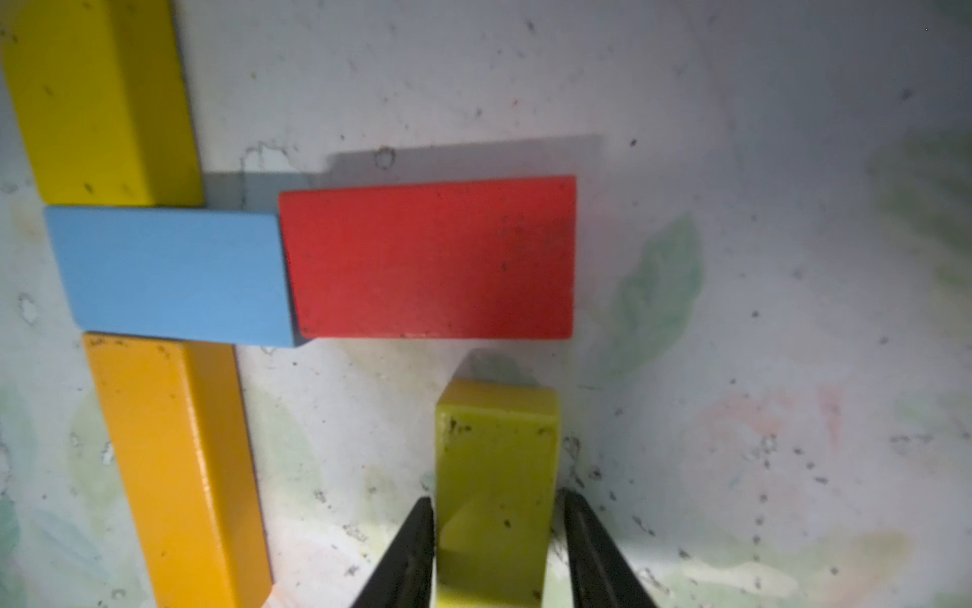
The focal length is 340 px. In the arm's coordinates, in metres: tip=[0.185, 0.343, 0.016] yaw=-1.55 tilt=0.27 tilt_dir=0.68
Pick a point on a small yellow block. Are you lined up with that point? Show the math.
Small yellow block: pixel (498, 473)
Going straight down, the gripper lands at: (490, 506)
Offset right in the image ≈ 0.004 m
Offset up in the image ≈ 0.021 m
Image right, in the arm's axes = (cos(yaw), sin(yaw)) = (cos(-1.55), sin(-1.55)) = (0.021, -1.000)
Image up, in the arm's axes = (-sin(yaw), cos(yaw)) = (1.000, 0.021)
Move = offset right × image right + offset up × image up = 0.004 × (0.021, -1.000) + 0.021 × (1.000, 0.021) = (0.021, -0.004) m
New position = tip + move = (0.185, 0.343) + (0.021, -0.004) = (0.206, 0.339) m
Length of the move = √(0.021² + (-0.004)²) = 0.021 m
Lined up (within 0.02 m)? 0.021 ≥ 0.02, so no
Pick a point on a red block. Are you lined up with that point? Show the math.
Red block: pixel (430, 257)
Going straight down, the gripper lands at: (490, 506)
Offset right in the image ≈ -0.010 m
Offset up in the image ≈ 0.066 m
Image right, in the arm's axes = (cos(yaw), sin(yaw)) = (cos(-1.55), sin(-1.55)) = (0.021, -1.000)
Image up, in the arm's axes = (-sin(yaw), cos(yaw)) = (1.000, 0.021)
Move = offset right × image right + offset up × image up = -0.010 × (0.021, -1.000) + 0.066 × (1.000, 0.021) = (0.066, 0.011) m
New position = tip + move = (0.185, 0.343) + (0.066, 0.011) = (0.251, 0.354) m
Length of the move = √(0.066² + 0.011²) = 0.067 m
Lined up (within 0.02 m)? 0.067 ≥ 0.02, so no
